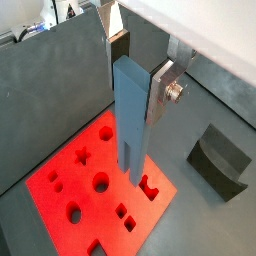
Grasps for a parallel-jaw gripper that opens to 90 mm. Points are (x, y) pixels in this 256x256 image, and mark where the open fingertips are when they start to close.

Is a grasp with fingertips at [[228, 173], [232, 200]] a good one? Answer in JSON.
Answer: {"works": true}

